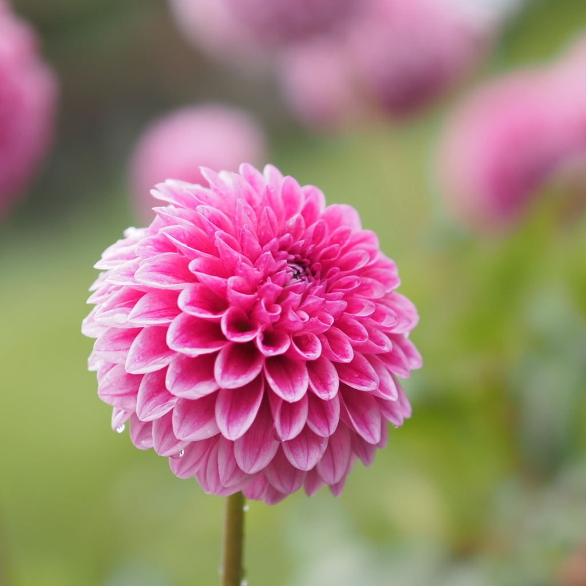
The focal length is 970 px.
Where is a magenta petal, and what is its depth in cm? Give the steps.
Position in the image: (257, 442)
Edges: (247, 472), (267, 399)
Apparent span = √((267 - 247)² + (472 - 399)²) = 76 px
Actual span ≈ 2.0 cm
Distance = focal length × actual span / apparent span = 970 × 2.0 / 76 = 25.5 cm
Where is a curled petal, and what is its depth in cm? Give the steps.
Position in the image: (238, 365)
Edges: (216, 381), (257, 349)
Apparent span = √((257 - 216)² + (381 - 349)²) = 52 px
Actual span ≈ 1.4 cm
Distance = focal length × actual span / apparent span = 970 × 1.4 / 52 = 26.1 cm
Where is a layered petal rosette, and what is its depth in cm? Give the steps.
Position in the image: (252, 336)
Edges: (153, 190), (369, 462)
Apparent span = √((369 - 153)² + (462 - 190)²) = 347 px
Actual span ≈ 9.4 cm
Distance = focal length × actual span / apparent span = 970 × 9.4 / 347 = 26.3 cm
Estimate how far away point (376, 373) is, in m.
0.263
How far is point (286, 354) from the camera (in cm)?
26.6
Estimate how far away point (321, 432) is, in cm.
25.1
